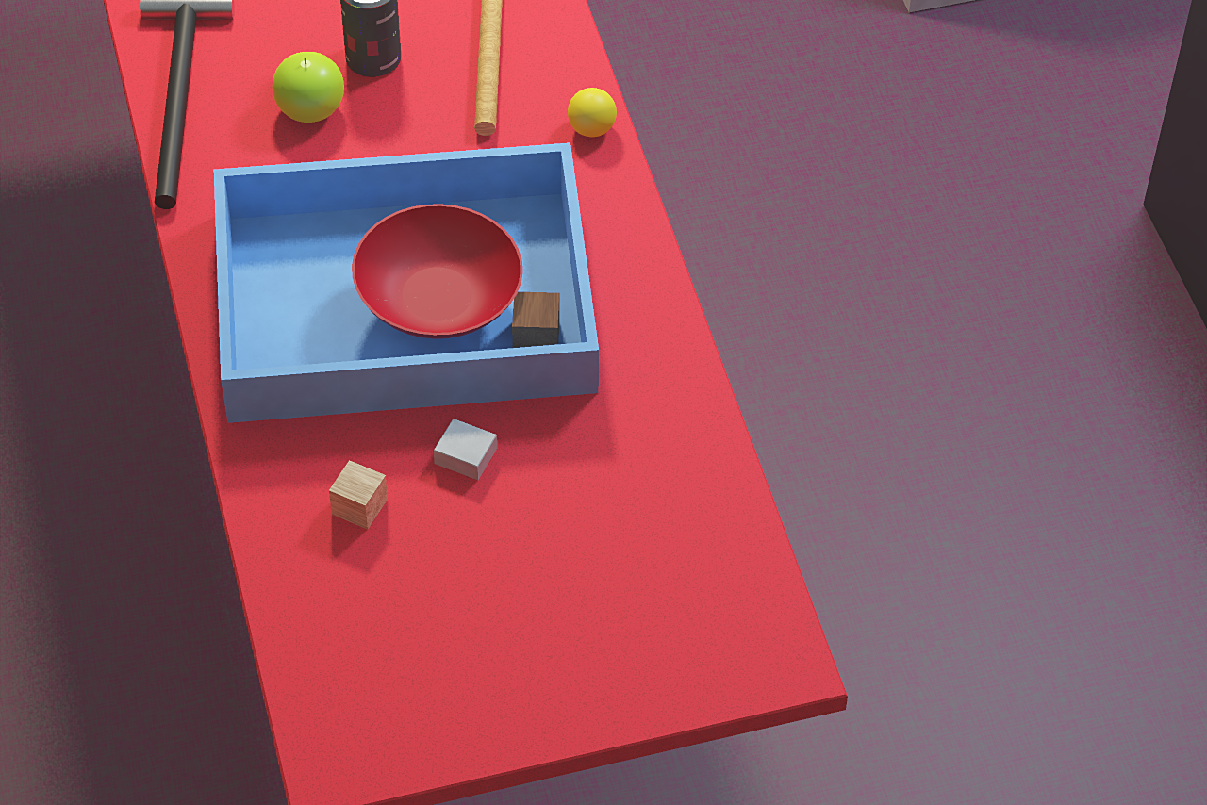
what's the real distance the ball @ (591,112) to the surface at (370,274)
A) 0.34 metres B) 0.11 metres C) 0.19 metres D) 0.61 metres
A
Please report the distance between the lens and the ball @ (591,112).
A) 5.27 metres B) 3.27 metres
B
Range to the surface at (370,274)?
A) 0.36 metres B) 3.12 metres C) 1.52 metres D) 0.74 metres
B
If I drew a straight line from the cube @ (358,494) to the surface at (431,530), how long would it be?
A) 0.09 metres B) 0.04 metres C) 0.02 metres D) 0.19 metres
A
Straight-line distance, the block @ (465,449) to the bowl @ (437,271)?
A) 0.25 metres B) 0.53 metres C) 0.12 metres D) 1.15 metres
A
